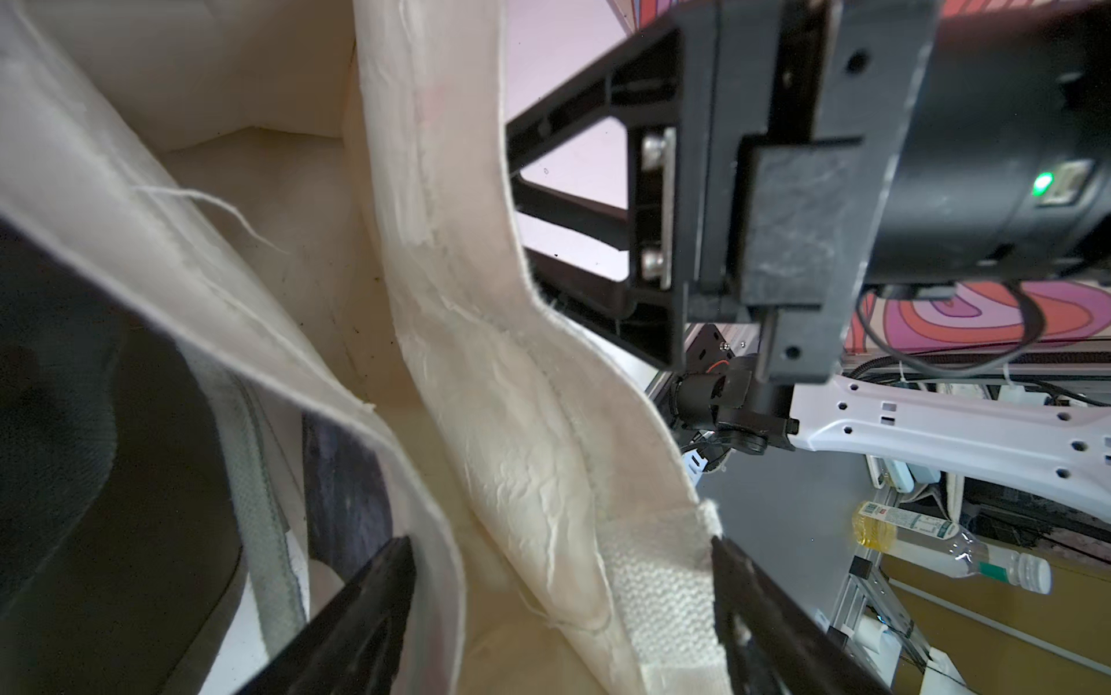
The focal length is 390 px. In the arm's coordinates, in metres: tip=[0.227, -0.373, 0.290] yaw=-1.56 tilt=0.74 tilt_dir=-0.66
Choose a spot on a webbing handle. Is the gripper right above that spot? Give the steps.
Webbing handle: pixel (655, 571)
Spot straight below the gripper: (402, 432)
Offset right in the image ≈ 0.022 m
Offset up in the image ≈ -0.003 m
Image right, in the arm's axes = (cos(yaw), sin(yaw)) = (cos(-1.56), sin(-1.56)) = (0.011, -1.000)
Image up, in the arm's axes = (-sin(yaw), cos(yaw)) = (1.000, 0.011)
Move = offset right × image right + offset up × image up = 0.022 × (0.011, -1.000) + (-0.003) × (1.000, 0.011) = (-0.003, -0.022) m
New position = tip + move = (0.227, -0.373) + (-0.003, -0.022) = (0.224, -0.395) m
Distance to move = √((-0.003)² + (-0.022)²) = 0.022 m
Lined up (within 0.02 m)? 0.022 ≥ 0.02, so no
